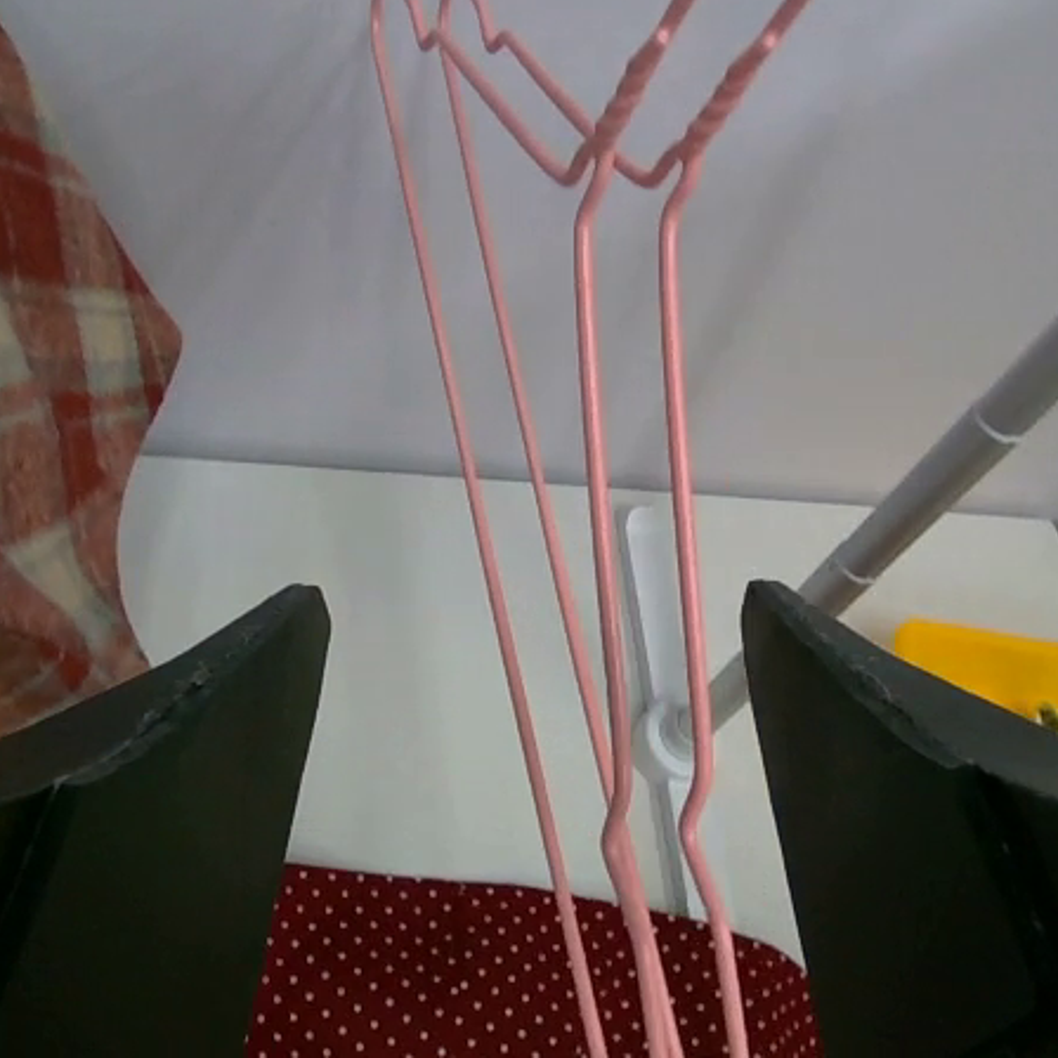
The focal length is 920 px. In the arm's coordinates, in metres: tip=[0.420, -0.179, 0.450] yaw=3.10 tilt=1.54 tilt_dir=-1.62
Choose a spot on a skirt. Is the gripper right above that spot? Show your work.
Skirt: pixel (442, 983)
Going straight down, the gripper lands at: (321, 1002)
Offset right in the image ~ 0.064 m
Offset up in the image ~ 0.012 m
Image right, in the arm's axes = (cos(yaw), sin(yaw)) = (cos(3.10), sin(3.10)) = (-0.999, 0.042)
Image up, in the arm's axes = (-sin(yaw), cos(yaw)) = (-0.042, -0.999)
Move = offset right * image right + offset up * image up = 0.064 * (-0.999, 0.042) + 0.012 * (-0.042, -0.999) = (-0.064, -0.009) m
Target = tip + move = (0.420, -0.179) + (-0.064, -0.009) = (0.356, -0.188) m
Distance to move = sqrt((-0.064)**2 + (-0.009)**2) = 0.065 m
Lined up (within 0.02 m)? 0.065 >= 0.02, so no
